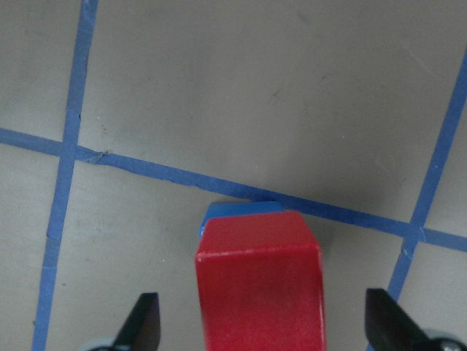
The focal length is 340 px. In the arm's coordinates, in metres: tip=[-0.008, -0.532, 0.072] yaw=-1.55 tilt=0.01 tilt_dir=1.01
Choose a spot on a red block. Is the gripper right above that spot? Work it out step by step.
Red block: at (259, 286)
Spot straight below the gripper: (259, 297)
Offset right in the picture ≈ -0.002 m
Offset up in the picture ≈ 0.017 m
Picture right, in the arm's axes = (cos(yaw), sin(yaw)) = (cos(-1.55), sin(-1.55)) = (0.021, -1.000)
Picture up, in the arm's axes = (-sin(yaw), cos(yaw)) = (1.000, 0.021)
Move = offset right × picture right + offset up × picture up = -0.002 × (0.021, -1.000) + 0.017 × (1.000, 0.021) = (0.017, 0.002) m
Goal = tip + move = (-0.008, -0.532) + (0.017, 0.002) = (0.009, -0.530) m
Length of the move = √(0.017² + 0.002²) = 0.017 m
Lined up (within 0.02 m)? 0.017 < 0.02, so yes
